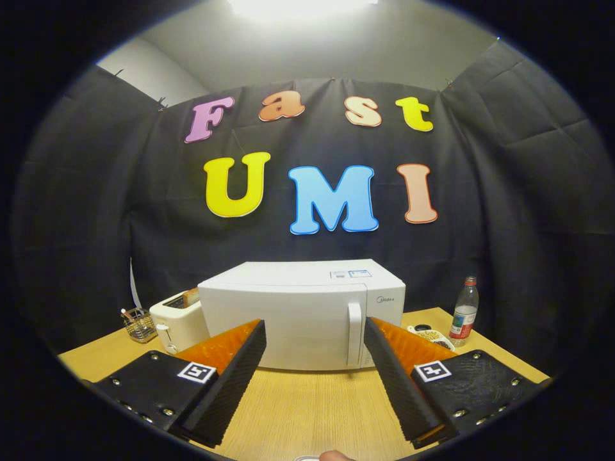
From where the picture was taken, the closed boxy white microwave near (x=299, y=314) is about 0.32 metres away.
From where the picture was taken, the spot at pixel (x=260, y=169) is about 0.81 metres away.
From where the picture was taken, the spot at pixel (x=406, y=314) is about 0.58 metres away.
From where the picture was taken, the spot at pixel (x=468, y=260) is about 0.68 metres away.
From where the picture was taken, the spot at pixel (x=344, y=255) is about 0.77 metres away.
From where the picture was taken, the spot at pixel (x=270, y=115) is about 0.84 metres away.
